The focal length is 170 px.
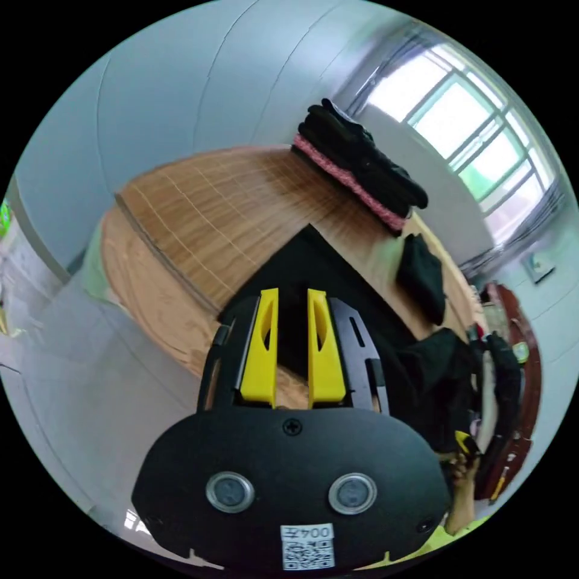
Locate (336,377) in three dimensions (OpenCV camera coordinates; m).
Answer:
(0.020, 0.035, 0.067)

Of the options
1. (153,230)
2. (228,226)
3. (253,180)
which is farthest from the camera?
(253,180)

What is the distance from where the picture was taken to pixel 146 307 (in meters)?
0.252

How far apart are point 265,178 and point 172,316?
42.4 cm

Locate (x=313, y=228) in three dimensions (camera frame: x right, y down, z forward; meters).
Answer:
(0.054, -0.160, 0.388)

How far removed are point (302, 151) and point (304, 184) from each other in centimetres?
23.5

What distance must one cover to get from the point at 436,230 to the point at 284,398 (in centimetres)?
270.7

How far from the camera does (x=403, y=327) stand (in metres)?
0.405

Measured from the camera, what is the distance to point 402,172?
559 millimetres

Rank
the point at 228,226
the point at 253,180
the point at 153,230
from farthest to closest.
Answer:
the point at 253,180 > the point at 228,226 > the point at 153,230

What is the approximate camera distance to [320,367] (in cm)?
7.1

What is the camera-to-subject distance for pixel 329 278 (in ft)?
1.126

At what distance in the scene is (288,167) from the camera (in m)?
0.502

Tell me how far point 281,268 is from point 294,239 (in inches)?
3.37

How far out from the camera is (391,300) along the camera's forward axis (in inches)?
17.48

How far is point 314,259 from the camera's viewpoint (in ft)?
1.151

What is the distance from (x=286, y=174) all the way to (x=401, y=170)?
0.556 m

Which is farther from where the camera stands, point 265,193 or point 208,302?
point 265,193

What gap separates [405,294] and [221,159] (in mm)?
691

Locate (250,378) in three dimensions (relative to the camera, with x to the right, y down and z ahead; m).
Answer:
(-0.017, 0.035, 0.066)

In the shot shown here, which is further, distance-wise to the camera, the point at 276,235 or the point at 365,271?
the point at 365,271

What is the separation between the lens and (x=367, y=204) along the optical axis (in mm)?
615

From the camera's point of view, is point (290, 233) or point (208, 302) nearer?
point (208, 302)
